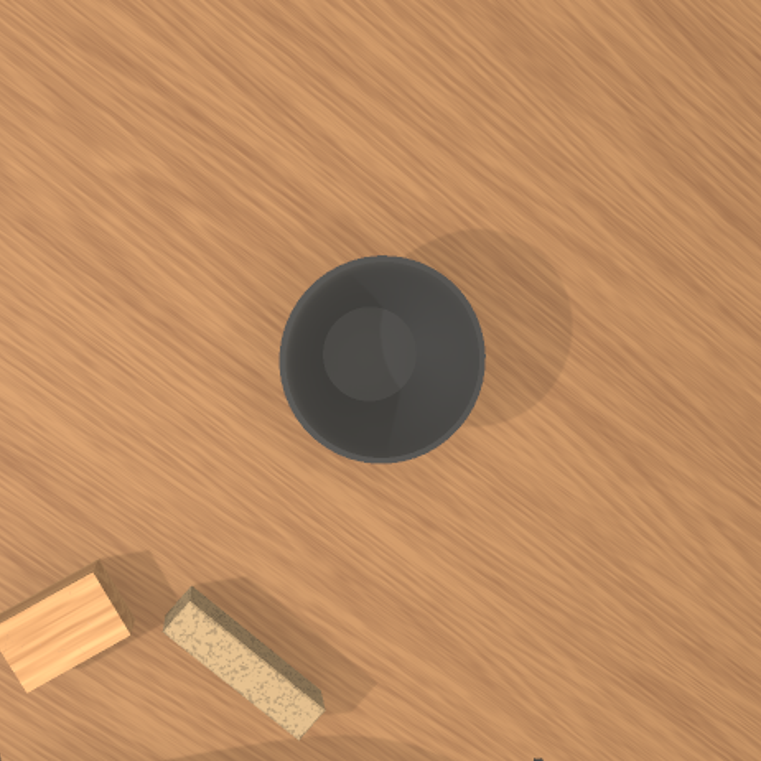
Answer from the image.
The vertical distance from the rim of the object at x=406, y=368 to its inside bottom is 3.7 cm.
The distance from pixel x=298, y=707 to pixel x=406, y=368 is 14.7 cm.
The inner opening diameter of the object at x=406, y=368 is 7.5 cm.
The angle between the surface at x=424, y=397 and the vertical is 30°.
